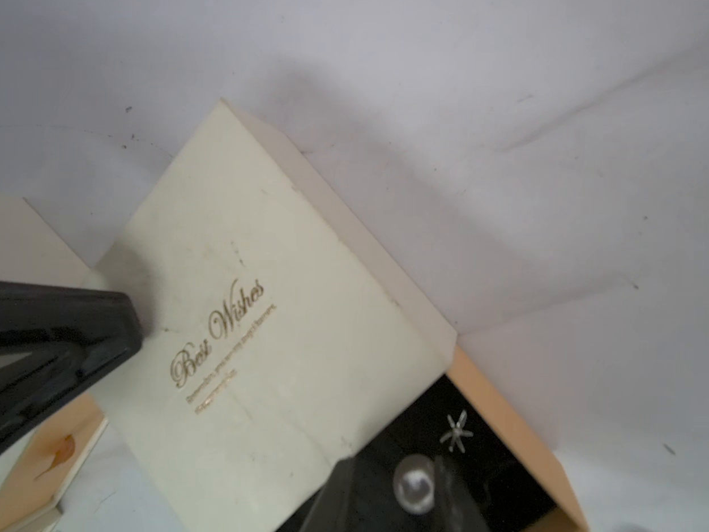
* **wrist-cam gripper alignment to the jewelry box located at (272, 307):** 1.3 inches to the left; 1.3 inches up
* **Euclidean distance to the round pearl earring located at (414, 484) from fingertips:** 0.5 inches
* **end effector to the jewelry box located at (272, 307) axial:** 1.0 inches
